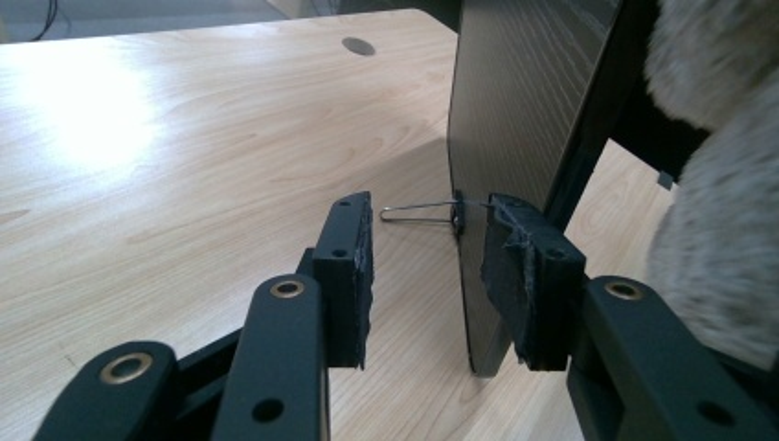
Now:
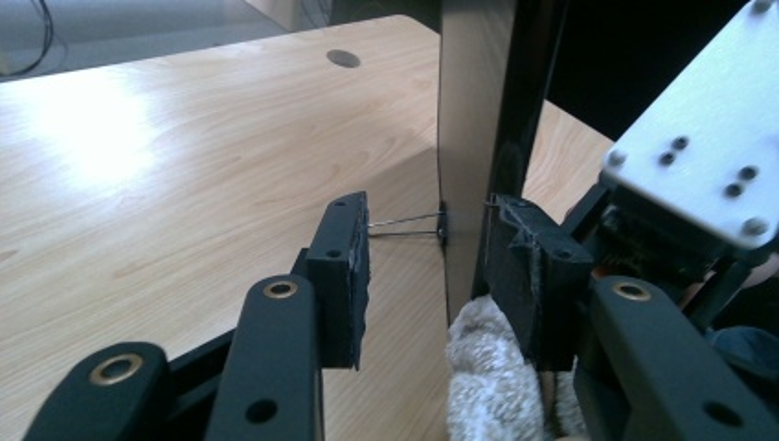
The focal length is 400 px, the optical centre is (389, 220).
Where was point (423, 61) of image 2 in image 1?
[437, 55]
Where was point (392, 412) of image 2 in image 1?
[405, 394]
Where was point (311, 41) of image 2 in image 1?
[327, 27]
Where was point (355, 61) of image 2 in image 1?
[370, 50]
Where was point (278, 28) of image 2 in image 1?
[284, 19]
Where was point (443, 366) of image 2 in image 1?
[455, 352]
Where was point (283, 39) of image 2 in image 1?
[299, 23]
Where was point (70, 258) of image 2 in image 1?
[83, 221]
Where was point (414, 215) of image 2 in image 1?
[429, 202]
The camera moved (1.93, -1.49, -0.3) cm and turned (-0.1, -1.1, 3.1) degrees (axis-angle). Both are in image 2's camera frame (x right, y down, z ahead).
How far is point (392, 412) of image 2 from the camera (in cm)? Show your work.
Same point in image 1: (405, 394)
Lens distortion: small
Corrected for the turn = (405, 394) rotated by (0.1, 1.1, -3.1) degrees = (422, 392)
Disparity in x = 422 - 392 = 30 px
Pixels from centre = 422 - 389 = 33 px
Depth = (focal length * move right - pixels from centre * move ahead) / disparity = (400 * 1.93 - 33 * (-0.3)) / 30 = (772 - (-9.9)) / 30 = 781.9 / 30 = 26.1 cm
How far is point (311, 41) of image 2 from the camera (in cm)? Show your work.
Same point in image 1: (327, 27)
Lens distortion: small
Corrected for the turn = (327, 27) rotated by (0.1, 1.1, -3.1) degrees = (324, 30)
Disparity in x = 324 - 311 = 13 px
Pixels from centre = 324 - 389 = -65 px
Depth = (focal length * move right - pixels from centre * move ahead) / disparity = (400 * 1.93 - (-65) * (-0.3)) / 13 = (772 - 19.5) / 13 = 752.5 / 13 = 57.9 cm
